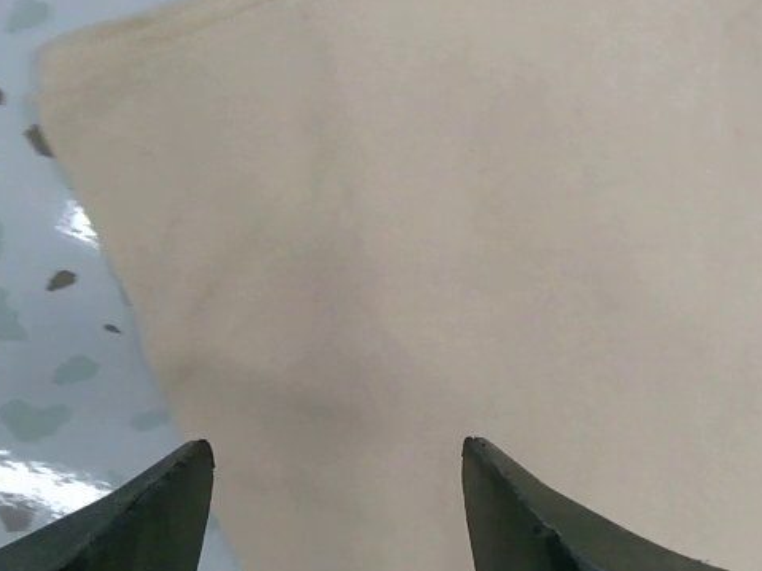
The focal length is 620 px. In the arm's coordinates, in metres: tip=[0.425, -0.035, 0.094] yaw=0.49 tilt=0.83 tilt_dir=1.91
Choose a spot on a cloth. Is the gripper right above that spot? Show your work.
Cloth: pixel (541, 205)
Going straight down, the gripper lands at: (309, 406)
Gap right in the picture ≈ 0.092 m
Gap up in the picture ≈ 0.079 m
Picture right, in the arm's axes = (cos(yaw), sin(yaw)) = (cos(0.49), sin(0.49)) = (0.882, 0.471)
Picture up, in the arm's axes = (-sin(yaw), cos(yaw)) = (-0.471, 0.882)
Move = gap right · picture right + gap up · picture up = 0.092 · (0.882, 0.471) + 0.079 · (-0.471, 0.882) = (0.044, 0.113) m
Target = tip + move = (0.425, -0.035) + (0.044, 0.113) = (0.469, 0.078) m
Length of the move = √(0.044² + 0.113²) = 0.121 m
Lined up (within 0.02 m)? 0.121 ≥ 0.02, so no
